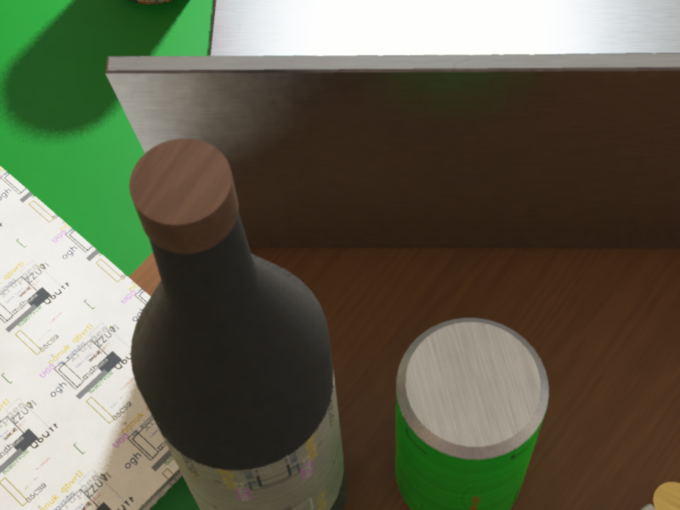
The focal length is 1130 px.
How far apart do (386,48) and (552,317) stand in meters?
0.21

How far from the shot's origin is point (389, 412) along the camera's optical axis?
61.2 cm

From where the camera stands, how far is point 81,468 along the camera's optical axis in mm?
591

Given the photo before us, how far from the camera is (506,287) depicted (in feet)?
2.12

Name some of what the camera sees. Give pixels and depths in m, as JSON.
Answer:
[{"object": "bottle", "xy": [231, 348], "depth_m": 0.386}, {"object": "can", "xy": [467, 416], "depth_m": 0.481}, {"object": "laptop", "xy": [432, 120], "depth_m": 0.501}]

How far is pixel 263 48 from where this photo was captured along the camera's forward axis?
0.72 m

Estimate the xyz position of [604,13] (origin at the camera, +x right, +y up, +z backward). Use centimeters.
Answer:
(17.0, 15.5, -72.5)

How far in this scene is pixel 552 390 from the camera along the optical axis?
61.5 centimetres

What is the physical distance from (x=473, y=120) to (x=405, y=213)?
0.383ft

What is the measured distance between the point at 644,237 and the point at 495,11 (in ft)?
0.62

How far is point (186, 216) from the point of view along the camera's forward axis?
32.4cm

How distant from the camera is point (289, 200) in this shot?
1.944 feet

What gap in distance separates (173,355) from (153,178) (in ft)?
0.28

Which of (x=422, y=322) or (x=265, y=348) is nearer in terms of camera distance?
(x=265, y=348)

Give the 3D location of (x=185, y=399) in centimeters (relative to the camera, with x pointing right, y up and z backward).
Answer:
(-5.5, -5.2, -40.4)

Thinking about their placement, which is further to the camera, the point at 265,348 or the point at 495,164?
the point at 495,164

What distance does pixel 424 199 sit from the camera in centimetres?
58.8

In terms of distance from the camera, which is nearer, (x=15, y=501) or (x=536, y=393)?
(x=536, y=393)
